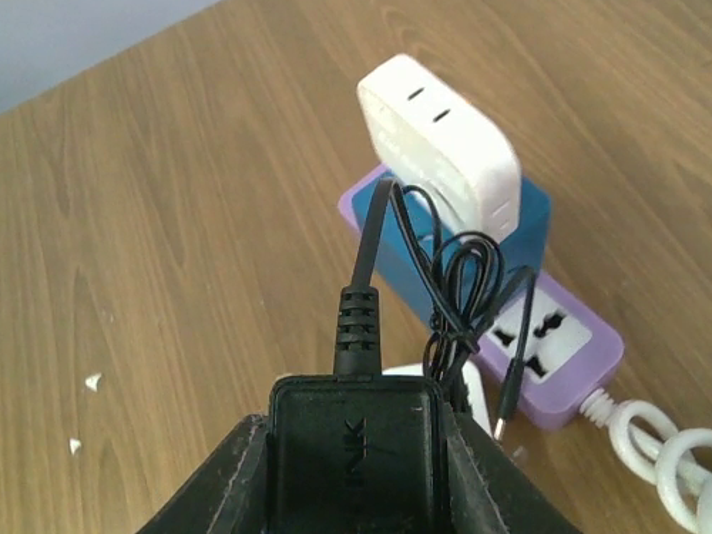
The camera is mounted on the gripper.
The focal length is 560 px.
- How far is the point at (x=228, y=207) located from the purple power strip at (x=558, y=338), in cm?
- Somewhere around 22.2 cm.
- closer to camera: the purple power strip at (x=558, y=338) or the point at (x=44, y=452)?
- Should be the purple power strip at (x=558, y=338).
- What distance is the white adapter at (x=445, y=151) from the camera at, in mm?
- Its depth is about 162 mm.
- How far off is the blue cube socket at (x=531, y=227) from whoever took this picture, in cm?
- 20.8 cm from the camera.
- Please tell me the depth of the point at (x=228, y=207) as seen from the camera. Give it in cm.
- The point at (x=228, y=207) sits about 36.6 cm away.
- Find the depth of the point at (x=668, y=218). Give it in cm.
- The point at (x=668, y=218) sits about 28.9 cm away.
